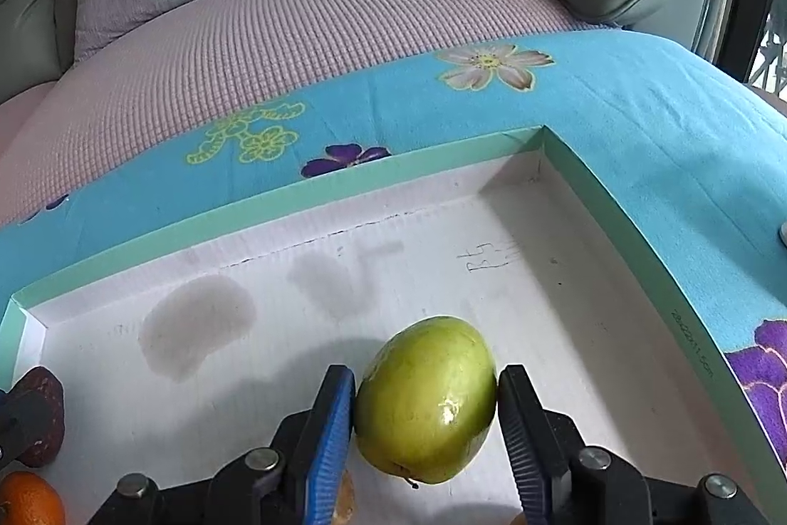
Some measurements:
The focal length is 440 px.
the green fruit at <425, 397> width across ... 3.6 centimetres
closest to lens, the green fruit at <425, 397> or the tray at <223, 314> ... the green fruit
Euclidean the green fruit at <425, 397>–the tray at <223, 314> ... 11.0 centimetres
